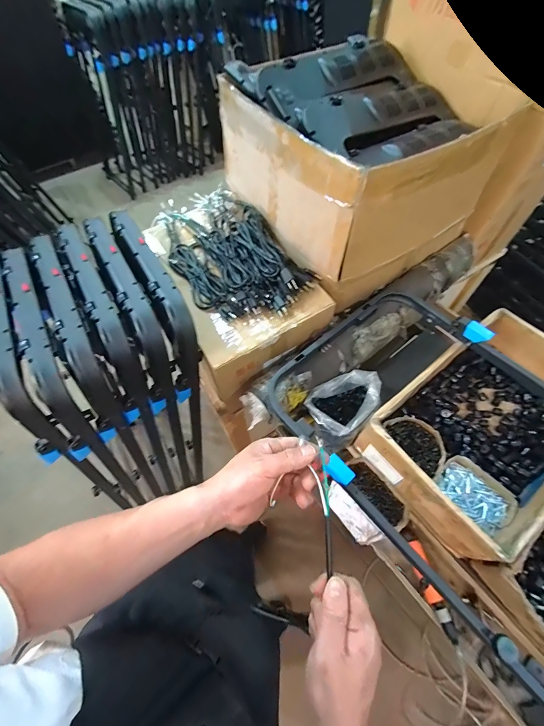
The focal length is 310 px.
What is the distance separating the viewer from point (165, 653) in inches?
14.24

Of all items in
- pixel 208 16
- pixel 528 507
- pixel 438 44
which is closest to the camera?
pixel 528 507

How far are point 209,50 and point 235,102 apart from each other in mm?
2003

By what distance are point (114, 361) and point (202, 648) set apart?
0.497m

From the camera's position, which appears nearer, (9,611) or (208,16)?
(9,611)

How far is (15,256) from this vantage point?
0.707 m

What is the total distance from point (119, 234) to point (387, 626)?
5.603 ft

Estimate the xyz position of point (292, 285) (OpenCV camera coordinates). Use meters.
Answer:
(0.049, -0.186, 0.744)

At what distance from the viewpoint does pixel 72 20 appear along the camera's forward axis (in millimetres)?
1835

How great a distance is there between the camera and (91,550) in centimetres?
34.7

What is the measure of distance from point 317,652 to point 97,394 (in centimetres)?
57.1

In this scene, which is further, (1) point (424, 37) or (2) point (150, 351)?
(1) point (424, 37)

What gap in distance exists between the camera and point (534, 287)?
5.291ft

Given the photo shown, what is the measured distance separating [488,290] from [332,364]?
4.915 ft

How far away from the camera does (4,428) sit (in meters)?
1.621

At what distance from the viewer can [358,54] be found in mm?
796

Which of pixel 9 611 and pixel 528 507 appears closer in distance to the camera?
pixel 9 611

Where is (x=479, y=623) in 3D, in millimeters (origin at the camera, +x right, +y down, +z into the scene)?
(315, 396, 471)

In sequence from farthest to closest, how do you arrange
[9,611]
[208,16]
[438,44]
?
[208,16] > [438,44] > [9,611]

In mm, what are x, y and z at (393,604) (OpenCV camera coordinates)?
(508, 1008, 1295)

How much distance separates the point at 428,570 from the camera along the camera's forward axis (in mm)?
539

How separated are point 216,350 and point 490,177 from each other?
871mm

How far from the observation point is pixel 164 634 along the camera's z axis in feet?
1.312
